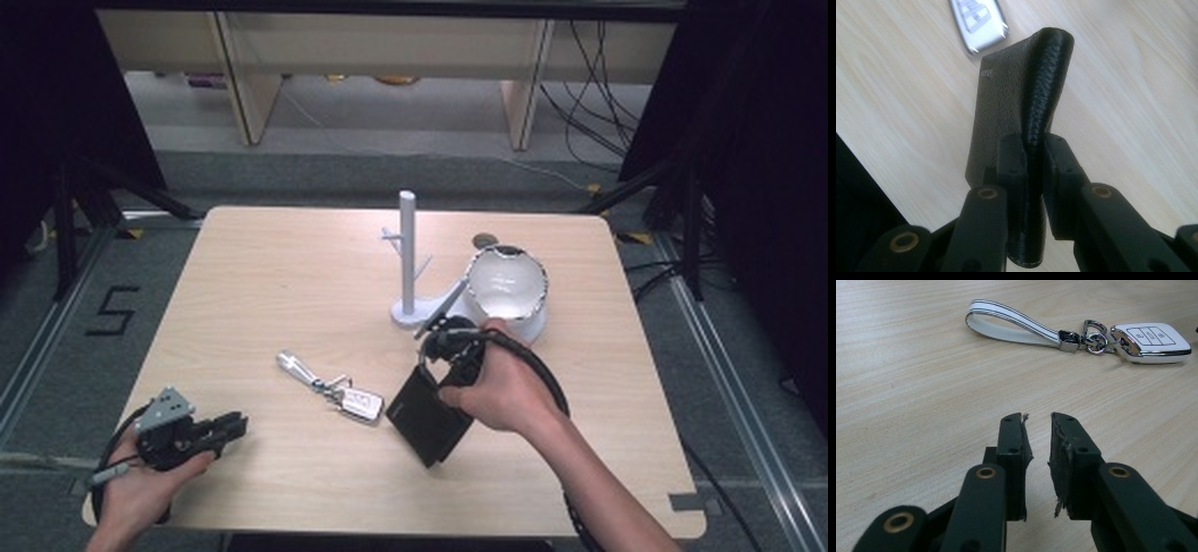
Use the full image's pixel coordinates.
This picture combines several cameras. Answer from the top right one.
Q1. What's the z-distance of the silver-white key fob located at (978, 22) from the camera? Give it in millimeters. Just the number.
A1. 196

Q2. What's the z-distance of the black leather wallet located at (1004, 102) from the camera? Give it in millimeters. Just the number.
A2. 129

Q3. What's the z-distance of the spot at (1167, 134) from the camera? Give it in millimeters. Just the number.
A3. 210

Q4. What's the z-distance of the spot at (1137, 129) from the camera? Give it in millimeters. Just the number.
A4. 211

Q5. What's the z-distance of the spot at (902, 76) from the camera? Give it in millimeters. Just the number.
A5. 222

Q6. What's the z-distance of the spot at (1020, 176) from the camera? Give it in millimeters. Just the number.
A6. 75

